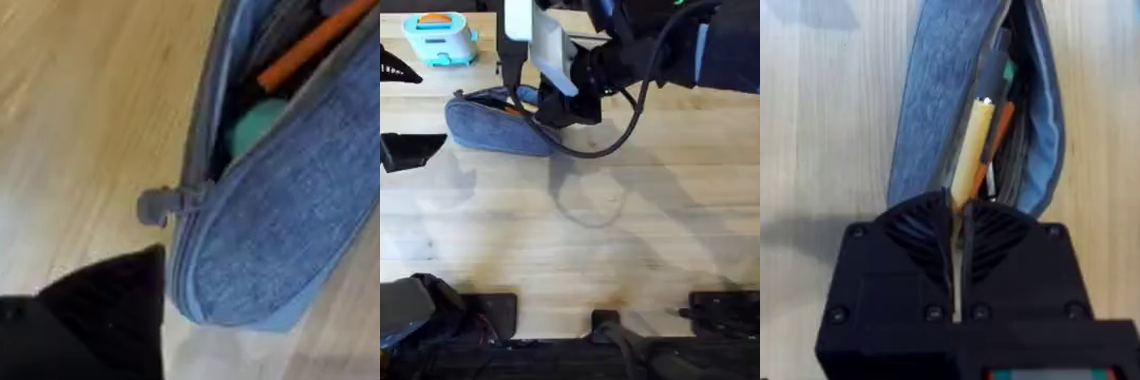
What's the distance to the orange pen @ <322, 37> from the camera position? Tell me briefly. 33.0 cm or so.
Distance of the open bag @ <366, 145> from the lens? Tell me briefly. Somewhere near 30.5 cm.
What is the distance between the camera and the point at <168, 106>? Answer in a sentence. I'd say 40.8 cm.
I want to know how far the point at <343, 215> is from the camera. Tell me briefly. 31.8 cm from the camera.
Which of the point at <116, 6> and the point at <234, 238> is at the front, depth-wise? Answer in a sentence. I'd say the point at <234, 238>.
